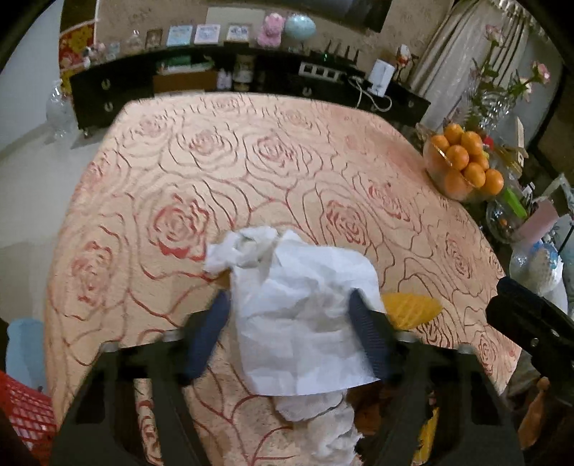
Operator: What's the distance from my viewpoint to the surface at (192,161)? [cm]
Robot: 24.1 centimeters
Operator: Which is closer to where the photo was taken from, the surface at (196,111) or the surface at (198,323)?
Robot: The surface at (198,323)
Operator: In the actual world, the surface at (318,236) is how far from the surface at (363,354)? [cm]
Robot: 13.4 centimeters
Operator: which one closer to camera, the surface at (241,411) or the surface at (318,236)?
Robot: The surface at (241,411)
